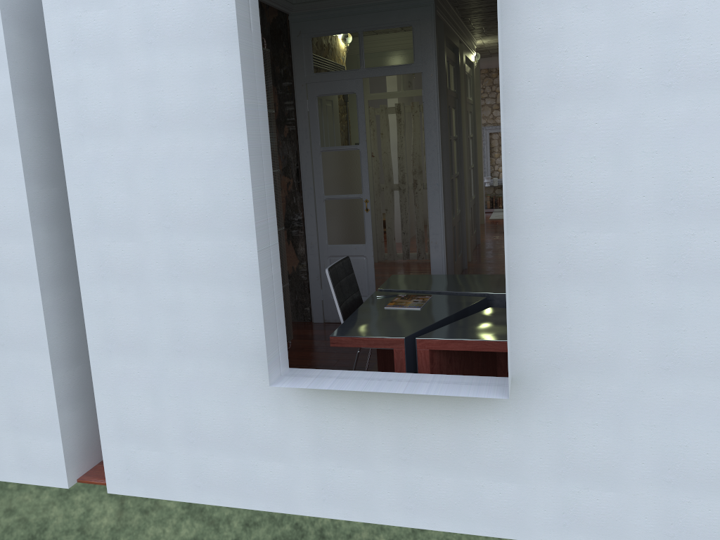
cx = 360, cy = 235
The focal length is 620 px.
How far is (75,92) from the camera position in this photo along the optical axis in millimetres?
2797

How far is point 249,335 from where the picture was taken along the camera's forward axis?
275 cm

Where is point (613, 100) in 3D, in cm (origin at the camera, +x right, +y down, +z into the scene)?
(89, -47, 220)

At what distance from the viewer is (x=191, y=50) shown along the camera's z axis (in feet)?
8.56

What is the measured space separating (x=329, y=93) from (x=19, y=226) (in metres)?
3.04

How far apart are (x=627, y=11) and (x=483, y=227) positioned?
9.09 m

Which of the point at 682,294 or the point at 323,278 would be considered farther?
the point at 323,278

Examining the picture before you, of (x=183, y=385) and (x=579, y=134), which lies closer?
(x=579, y=134)

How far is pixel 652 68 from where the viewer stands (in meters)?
2.14

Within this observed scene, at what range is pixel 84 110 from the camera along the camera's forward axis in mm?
2799

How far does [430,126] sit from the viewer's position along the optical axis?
17.2ft

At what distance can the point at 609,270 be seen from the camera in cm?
229

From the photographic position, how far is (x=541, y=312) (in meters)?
2.38

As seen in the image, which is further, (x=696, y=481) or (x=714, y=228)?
(x=696, y=481)

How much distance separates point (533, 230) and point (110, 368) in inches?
81.2

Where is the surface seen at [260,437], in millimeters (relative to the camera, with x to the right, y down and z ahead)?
(-450, 917, 2819)

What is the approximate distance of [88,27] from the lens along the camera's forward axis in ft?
8.94

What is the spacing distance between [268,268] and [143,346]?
837mm

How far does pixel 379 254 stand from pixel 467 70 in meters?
2.77

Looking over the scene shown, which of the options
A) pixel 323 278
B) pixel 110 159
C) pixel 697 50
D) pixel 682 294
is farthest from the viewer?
pixel 323 278

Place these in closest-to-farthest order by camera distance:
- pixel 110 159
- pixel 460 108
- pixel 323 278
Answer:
pixel 110 159
pixel 323 278
pixel 460 108

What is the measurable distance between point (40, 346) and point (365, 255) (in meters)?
3.01

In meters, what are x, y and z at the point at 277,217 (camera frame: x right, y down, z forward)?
(-0.56, -0.12, 4.20)
